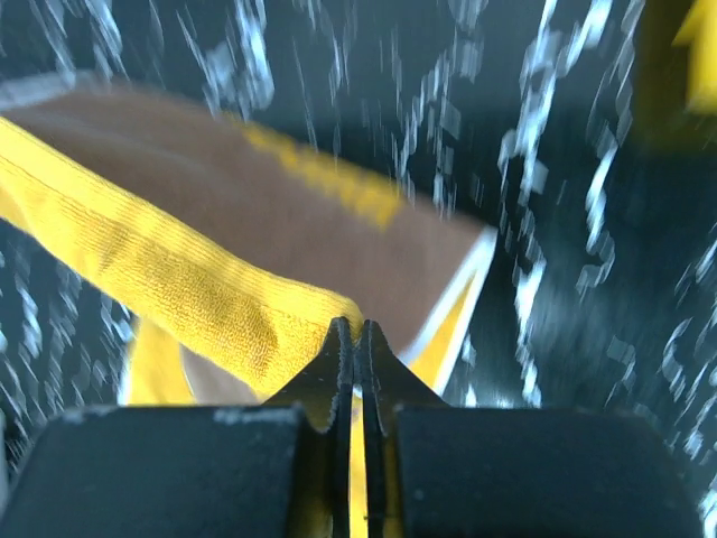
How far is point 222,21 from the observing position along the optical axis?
324 millimetres

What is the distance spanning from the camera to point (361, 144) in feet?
0.979

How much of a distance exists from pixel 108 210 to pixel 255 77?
7.27 inches

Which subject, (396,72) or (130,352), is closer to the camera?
(396,72)

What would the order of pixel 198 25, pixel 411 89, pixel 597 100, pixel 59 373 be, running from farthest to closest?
pixel 59 373, pixel 198 25, pixel 411 89, pixel 597 100

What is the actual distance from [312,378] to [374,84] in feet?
0.817

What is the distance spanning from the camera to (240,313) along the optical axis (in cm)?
16.4

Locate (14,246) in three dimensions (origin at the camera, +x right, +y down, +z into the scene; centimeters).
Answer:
(-32.6, -2.6, 40.5)

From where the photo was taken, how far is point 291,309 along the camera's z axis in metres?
0.157

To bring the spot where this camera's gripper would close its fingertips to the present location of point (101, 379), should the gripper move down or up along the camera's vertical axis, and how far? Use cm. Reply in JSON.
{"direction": "down", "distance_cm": 7.4}

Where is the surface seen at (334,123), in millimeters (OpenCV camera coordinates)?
(-20, -104, 303)

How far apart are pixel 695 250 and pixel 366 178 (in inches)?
7.85

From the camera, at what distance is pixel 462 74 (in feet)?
0.903

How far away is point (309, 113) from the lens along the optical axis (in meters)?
0.308

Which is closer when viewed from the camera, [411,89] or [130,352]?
[411,89]

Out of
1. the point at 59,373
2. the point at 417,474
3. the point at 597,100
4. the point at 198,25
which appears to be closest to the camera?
the point at 417,474

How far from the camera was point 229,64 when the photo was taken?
32.4cm

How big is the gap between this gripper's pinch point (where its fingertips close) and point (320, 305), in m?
0.016

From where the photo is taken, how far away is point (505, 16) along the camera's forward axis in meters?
0.265

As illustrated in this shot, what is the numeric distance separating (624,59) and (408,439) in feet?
0.961

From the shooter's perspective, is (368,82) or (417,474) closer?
(417,474)

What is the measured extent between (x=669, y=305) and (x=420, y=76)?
0.204 m

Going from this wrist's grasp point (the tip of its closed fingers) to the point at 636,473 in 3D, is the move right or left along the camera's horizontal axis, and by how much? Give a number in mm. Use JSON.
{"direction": "right", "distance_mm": 21}

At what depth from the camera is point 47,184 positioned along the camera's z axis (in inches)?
7.22

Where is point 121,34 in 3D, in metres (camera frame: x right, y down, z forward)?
(-0.196, -0.194, 0.352)

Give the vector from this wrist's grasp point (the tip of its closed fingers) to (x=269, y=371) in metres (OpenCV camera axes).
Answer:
(-0.033, 0.016, 0.012)

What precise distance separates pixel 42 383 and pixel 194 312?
349 mm
